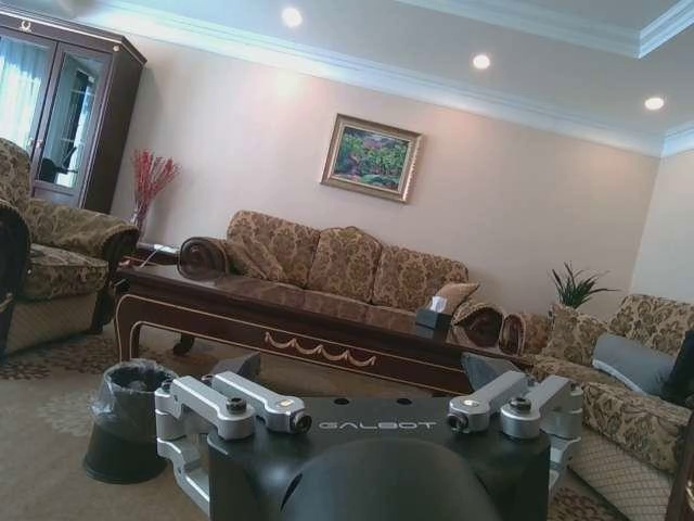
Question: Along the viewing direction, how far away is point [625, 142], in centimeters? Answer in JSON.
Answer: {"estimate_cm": 387.9}

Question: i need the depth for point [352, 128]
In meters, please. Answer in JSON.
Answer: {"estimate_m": 3.836}

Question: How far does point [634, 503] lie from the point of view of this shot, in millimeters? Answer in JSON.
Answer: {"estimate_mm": 1549}

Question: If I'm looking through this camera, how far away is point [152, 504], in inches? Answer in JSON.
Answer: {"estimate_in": 43.8}

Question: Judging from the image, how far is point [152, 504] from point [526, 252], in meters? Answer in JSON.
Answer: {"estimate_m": 3.606}

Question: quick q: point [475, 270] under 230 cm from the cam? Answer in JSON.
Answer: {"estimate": false}

